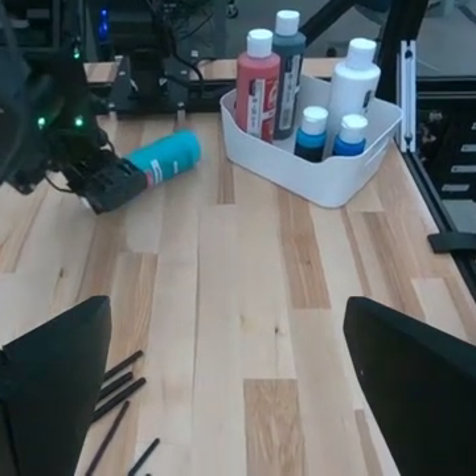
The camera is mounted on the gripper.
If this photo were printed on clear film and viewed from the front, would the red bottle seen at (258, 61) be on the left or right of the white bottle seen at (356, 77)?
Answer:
left
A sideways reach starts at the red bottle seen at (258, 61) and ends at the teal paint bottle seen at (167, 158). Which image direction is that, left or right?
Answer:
left
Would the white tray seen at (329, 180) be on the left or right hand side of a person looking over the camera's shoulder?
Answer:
right
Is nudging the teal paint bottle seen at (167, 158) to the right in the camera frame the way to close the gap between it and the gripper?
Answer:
yes
